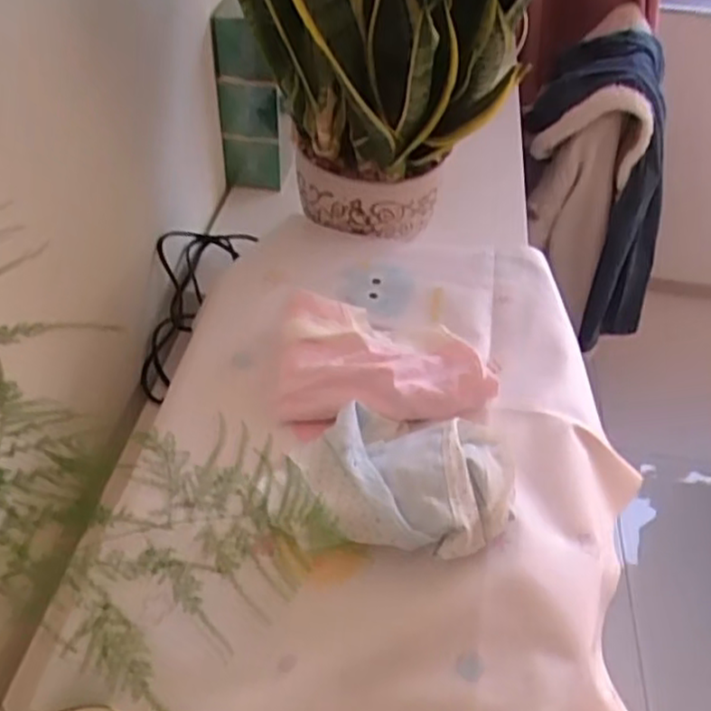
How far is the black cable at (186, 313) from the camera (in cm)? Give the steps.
Endpoints: (246, 234), (147, 400)
Real span ≈ 20.2 cm
Apparent span = √((246 − 147)² + (400 − 234)²) = 193 px
Focal length ≈ 710 px
Depth = focal length × real span ÷ apparent span = 710 × 20.2 ÷ 193 = 74.3 cm
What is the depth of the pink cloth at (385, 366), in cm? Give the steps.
Endpoints: (280, 337), (497, 395)
Real span ≈ 17.0 cm
Apparent span = √((497 − 280)² + (395 − 337)²) = 225 px
Depth = focal length × real span ÷ apparent span = 710 × 17.0 ÷ 225 = 53.6 cm
